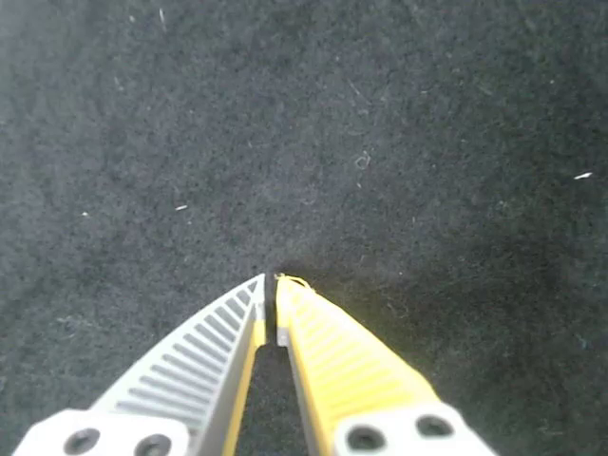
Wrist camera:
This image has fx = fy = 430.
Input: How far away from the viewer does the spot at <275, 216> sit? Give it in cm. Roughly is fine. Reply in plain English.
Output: I'd say 13 centimetres.
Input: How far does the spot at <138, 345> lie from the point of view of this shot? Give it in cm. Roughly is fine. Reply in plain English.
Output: It's roughly 13 centimetres from the lens.
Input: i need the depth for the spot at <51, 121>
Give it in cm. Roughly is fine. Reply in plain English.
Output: Roughly 12 centimetres from the viewpoint.
